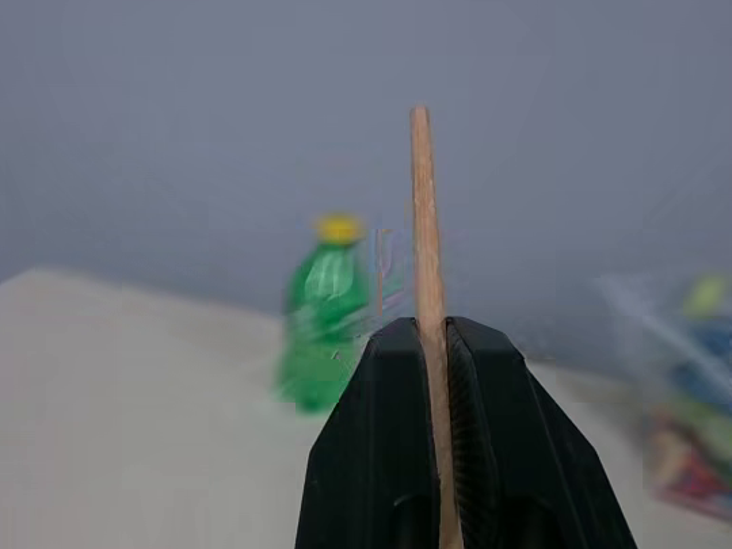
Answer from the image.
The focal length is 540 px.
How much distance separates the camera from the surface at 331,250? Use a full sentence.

The camera sees the surface at 331,250 at a depth of 40.4 cm.

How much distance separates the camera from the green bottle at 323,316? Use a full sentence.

The camera sees the green bottle at 323,316 at a depth of 40.6 cm.

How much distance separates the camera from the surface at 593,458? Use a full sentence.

The camera sees the surface at 593,458 at a depth of 6.4 cm.

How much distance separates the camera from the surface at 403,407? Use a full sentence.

The camera sees the surface at 403,407 at a depth of 6.7 cm.

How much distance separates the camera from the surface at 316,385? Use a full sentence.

The camera sees the surface at 316,385 at a depth of 42.0 cm.

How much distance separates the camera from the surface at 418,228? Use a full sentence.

The camera sees the surface at 418,228 at a depth of 11.4 cm.

